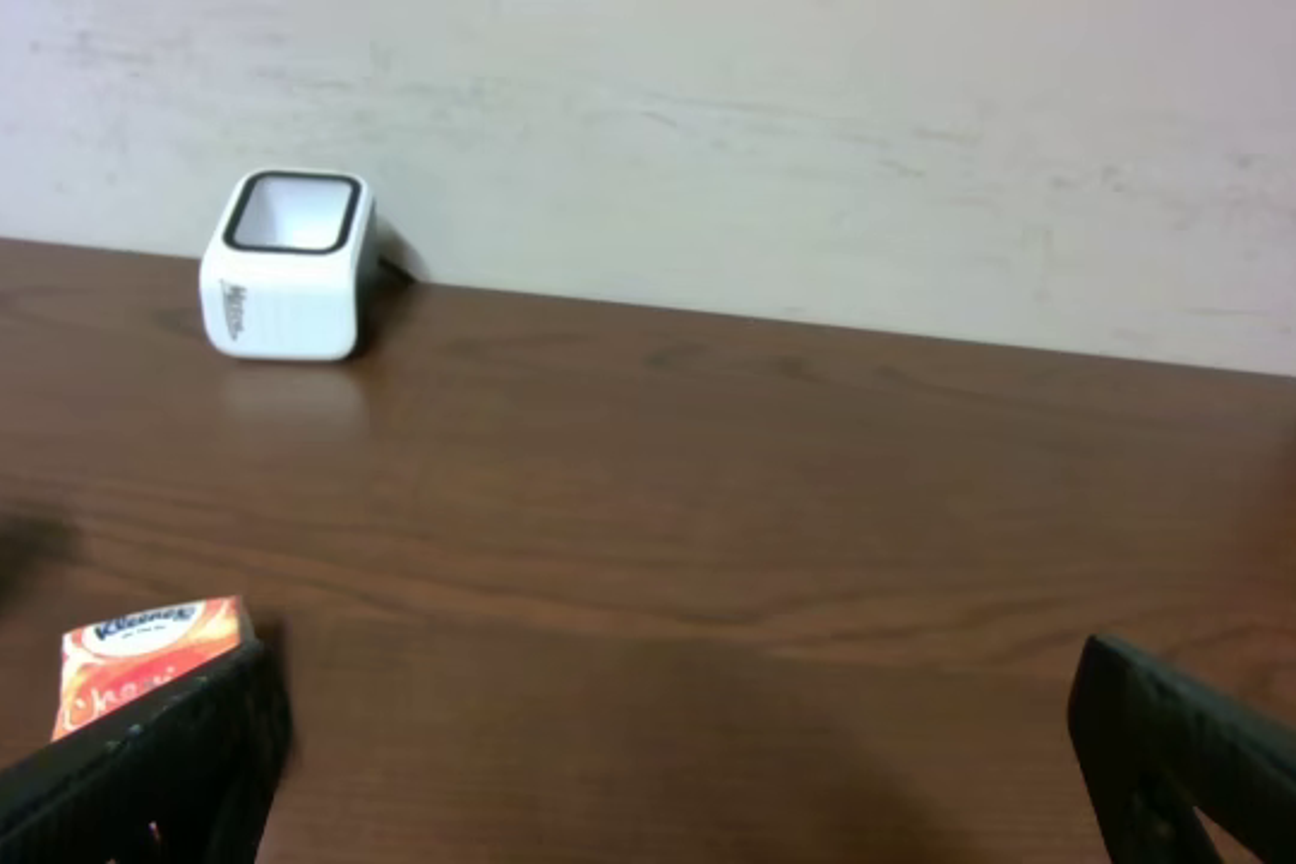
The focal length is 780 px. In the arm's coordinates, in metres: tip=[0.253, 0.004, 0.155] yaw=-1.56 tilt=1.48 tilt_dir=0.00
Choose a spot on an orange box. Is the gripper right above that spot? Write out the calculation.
Orange box: pixel (140, 649)
Going straight down, the gripper lands: below the image
Offset right in the image ≈ -0.163 m
Offset up in the image ≈ 0.116 m
Image right, in the arm's axes = (cos(yaw), sin(yaw)) = (cos(-1.56), sin(-1.56)) = (0.011, -1.000)
Image up, in the arm's axes = (-sin(yaw), cos(yaw)) = (1.000, 0.011)
Move = offset right × image right + offset up × image up = -0.163 × (0.011, -1.000) + 0.116 × (1.000, 0.011) = (0.114, 0.164) m
Target = tip + move = (0.253, 0.004) + (0.114, 0.164) = (0.367, 0.168) m
Distance to move = √(0.114² + 0.164²) = 0.200 m
Lined up (within 0.02 m)? 0.200 ≥ 0.02, so no
